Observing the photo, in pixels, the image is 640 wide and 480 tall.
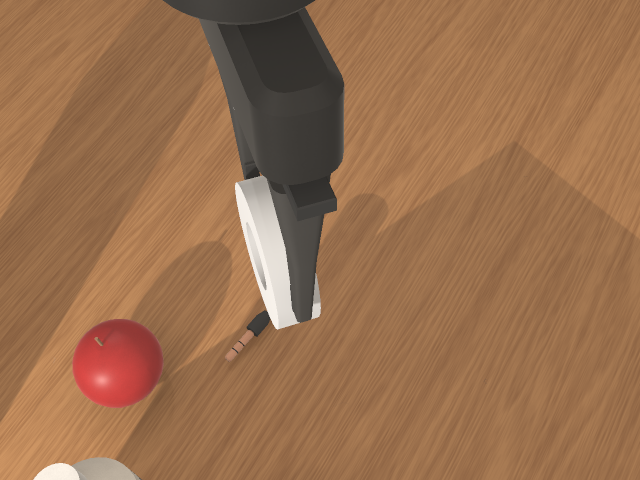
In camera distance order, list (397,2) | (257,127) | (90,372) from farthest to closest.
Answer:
(397,2), (90,372), (257,127)

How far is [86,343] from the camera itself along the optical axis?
0.56 m

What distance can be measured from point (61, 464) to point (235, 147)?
386 millimetres

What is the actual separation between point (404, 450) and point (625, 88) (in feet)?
1.29

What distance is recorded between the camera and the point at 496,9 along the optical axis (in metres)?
0.78

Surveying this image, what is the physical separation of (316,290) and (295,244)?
0.07m

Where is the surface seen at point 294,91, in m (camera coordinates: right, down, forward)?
(-0.007, -0.038, 0.193)

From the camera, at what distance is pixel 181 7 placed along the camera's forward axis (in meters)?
0.21

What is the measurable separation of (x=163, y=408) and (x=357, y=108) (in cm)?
33.8

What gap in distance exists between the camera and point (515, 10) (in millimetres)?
772

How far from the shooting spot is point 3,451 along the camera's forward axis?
59.0cm

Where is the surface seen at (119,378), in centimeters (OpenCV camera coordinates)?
(-14.7, 10.1, 54.9)

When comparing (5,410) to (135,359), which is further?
(5,410)

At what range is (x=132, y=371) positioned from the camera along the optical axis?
0.55 metres

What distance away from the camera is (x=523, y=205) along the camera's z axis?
2.083ft

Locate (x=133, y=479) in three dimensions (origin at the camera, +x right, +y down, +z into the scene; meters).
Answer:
(-0.112, 0.144, 0.451)

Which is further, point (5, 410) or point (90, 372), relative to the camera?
point (5, 410)

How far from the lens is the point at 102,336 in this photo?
0.56 metres

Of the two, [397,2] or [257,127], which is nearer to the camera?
[257,127]

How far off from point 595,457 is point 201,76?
1.756 feet

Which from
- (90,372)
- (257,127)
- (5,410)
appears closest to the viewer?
(257,127)

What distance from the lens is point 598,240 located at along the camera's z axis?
0.60 metres

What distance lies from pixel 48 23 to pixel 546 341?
0.69 m
